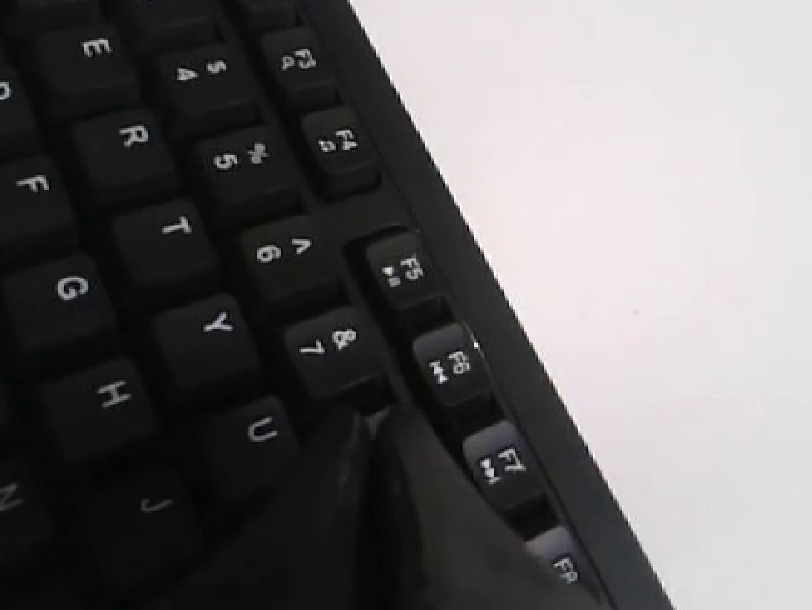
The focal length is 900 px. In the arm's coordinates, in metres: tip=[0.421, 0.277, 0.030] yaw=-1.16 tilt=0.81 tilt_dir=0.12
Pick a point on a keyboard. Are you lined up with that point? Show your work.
Keyboard: at (119, 220)
Where the gripper would land if lowered straight down: (323, 541)
Error right in the image ≈ -0.037 m
Error up in the image ≈ 0.051 m
Image right, in the arm's axes = (cos(yaw), sin(yaw)) = (cos(-1.16), sin(-1.16)) = (0.399, -0.917)
Image up, in the arm's axes = (-sin(yaw), cos(yaw)) = (0.917, 0.399)
Move = error right × image right + error up × image up = -0.037 × (0.399, -0.917) + 0.051 × (0.917, 0.399) = (0.032, 0.054) m
Goal = tip + move = (0.421, 0.277) + (0.032, 0.054) = (0.453, 0.331) m
Distance to move = √(0.032² + 0.054²) = 0.063 m
Lined up (within 0.02 m)? 0.063 ≥ 0.02, so no
